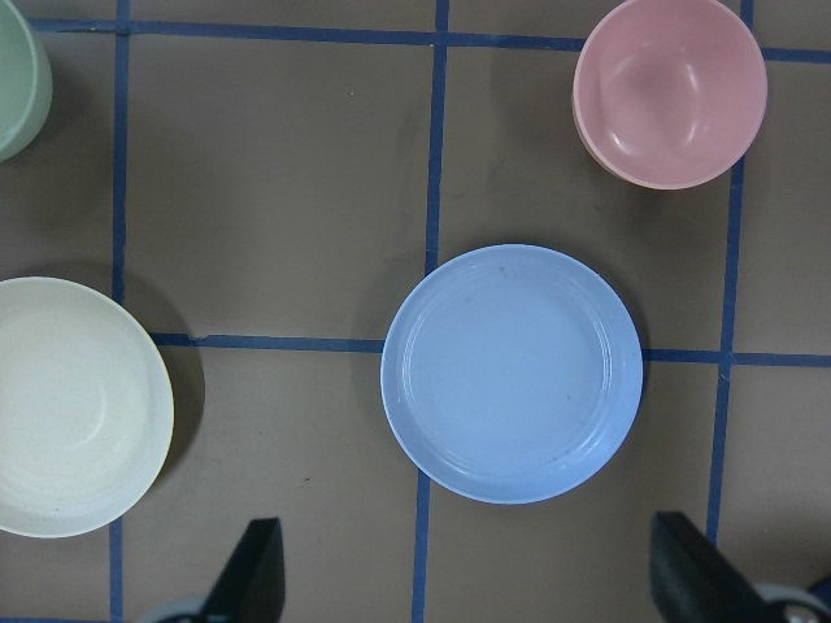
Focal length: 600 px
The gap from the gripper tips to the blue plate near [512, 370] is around 0.33 meters.
